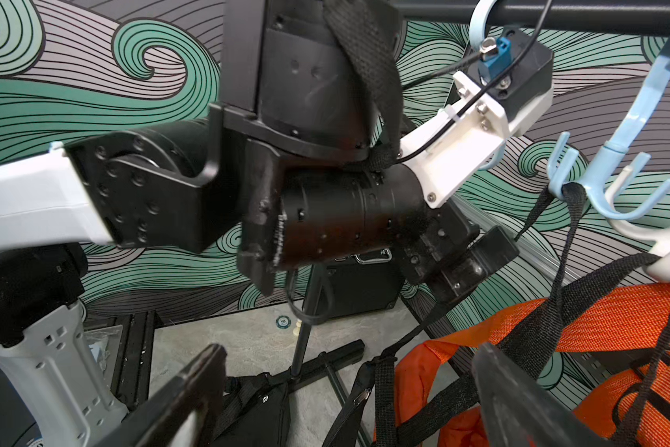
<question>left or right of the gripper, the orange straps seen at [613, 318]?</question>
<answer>From what I can see, right.</answer>
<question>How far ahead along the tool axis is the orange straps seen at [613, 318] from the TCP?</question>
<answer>Close to 2.9 in.</answer>
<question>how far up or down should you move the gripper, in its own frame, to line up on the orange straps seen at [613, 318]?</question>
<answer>It's 2.4 in down in the gripper's frame.</answer>
